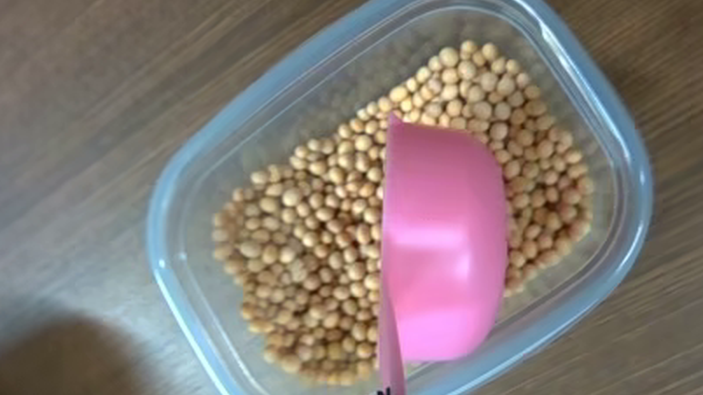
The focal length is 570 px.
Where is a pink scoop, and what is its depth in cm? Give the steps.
Pixel: (443, 256)
Edges: (444, 130), (444, 359)
Size in pixels = 359 − 130 = 229 px
Physical size ≈ 6.1 cm
Depth = focal length × physical size / size in pixels = 570 × 6.1 / 229 = 15.2 cm
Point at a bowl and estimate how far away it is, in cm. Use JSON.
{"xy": [448, 7], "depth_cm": 17.9}
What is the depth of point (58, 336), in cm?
29.4
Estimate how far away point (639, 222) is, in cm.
16.4
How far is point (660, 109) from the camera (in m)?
0.228
